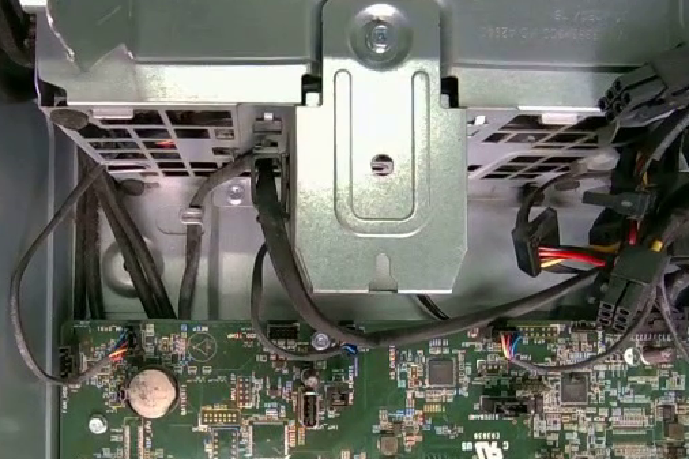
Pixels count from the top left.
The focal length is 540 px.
Which is safer from a crop that removes the bottom part of the photo, the coin battery at (x=151, y=390) or the metal drive bracket?
The metal drive bracket.
Exchanging the metal drive bracket with the coin battery at (x=151, y=390), does the coin battery at (x=151, y=390) travel toward the image's right or left side?
Right.
If this photo were flipped horizontally, left to right, would the coin battery at (x=151, y=390) be on the left or right side of the metal drive bracket?
Right.
Suppose a cable pulls the metal drive bracket and the coin battery at (x=151, y=390) toward the lens at the same speed. Does the coin battery at (x=151, y=390) arrive first?
No.
To touch the metal drive bracket, would the camera have to travel farther than the coin battery at (x=151, y=390) is from it?
No.
